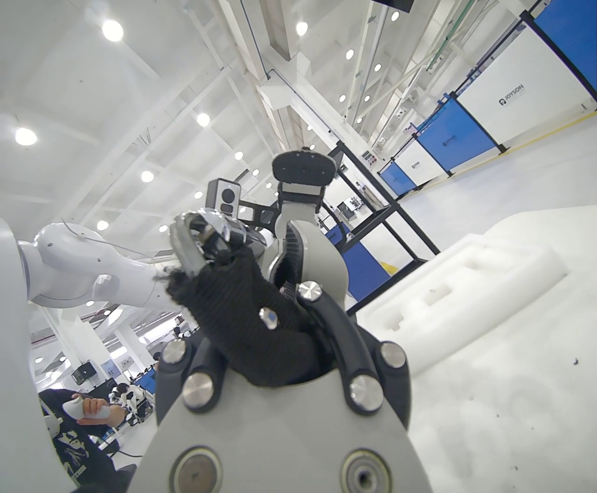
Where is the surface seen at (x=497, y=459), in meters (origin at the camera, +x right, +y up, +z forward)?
(0.180, -0.190, 0.163)

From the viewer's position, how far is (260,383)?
62mm

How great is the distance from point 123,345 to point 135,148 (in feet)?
15.829

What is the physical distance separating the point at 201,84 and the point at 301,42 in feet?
6.953

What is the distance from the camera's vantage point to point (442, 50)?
459.0cm

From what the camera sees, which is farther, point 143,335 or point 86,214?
point 143,335

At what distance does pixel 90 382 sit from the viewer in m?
4.449

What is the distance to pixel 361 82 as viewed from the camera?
5382 mm

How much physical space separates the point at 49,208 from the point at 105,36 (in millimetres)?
3348

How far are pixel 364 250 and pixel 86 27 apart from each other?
14.871 feet

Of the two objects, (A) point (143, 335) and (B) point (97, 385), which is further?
(A) point (143, 335)

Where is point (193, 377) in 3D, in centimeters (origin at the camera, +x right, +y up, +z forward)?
(-2.6, -3.8, 5.9)

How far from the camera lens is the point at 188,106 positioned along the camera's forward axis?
422.5cm

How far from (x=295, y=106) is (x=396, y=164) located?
92.55 inches

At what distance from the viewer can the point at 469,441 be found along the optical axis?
0.192 m

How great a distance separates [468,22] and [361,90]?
2.455 metres

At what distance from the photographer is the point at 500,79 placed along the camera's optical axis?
7.344 feet

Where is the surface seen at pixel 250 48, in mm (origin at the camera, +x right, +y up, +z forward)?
(-677, 3290, 3713)

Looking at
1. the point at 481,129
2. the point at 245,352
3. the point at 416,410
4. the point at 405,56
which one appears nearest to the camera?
the point at 245,352

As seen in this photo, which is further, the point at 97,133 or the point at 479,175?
the point at 97,133

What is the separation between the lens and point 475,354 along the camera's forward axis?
0.269m

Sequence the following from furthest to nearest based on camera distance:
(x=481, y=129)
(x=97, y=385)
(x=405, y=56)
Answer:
1. (x=405, y=56)
2. (x=97, y=385)
3. (x=481, y=129)

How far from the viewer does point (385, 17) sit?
378.1cm
